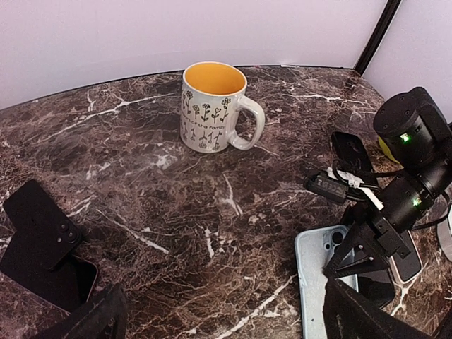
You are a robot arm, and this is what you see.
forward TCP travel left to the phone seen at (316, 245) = 6 in.
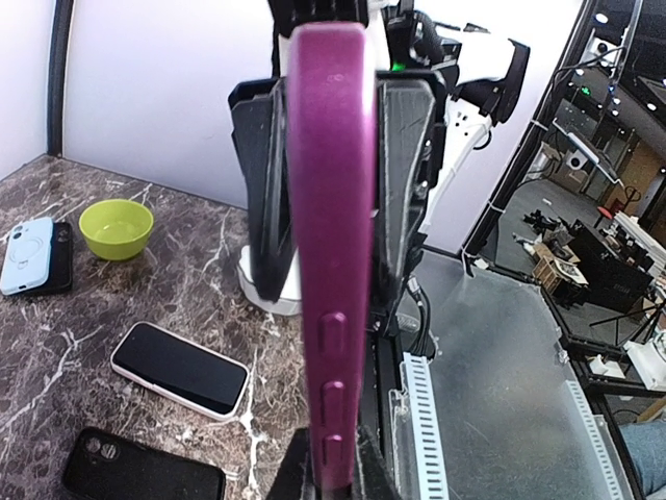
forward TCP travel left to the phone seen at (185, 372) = 8 in.
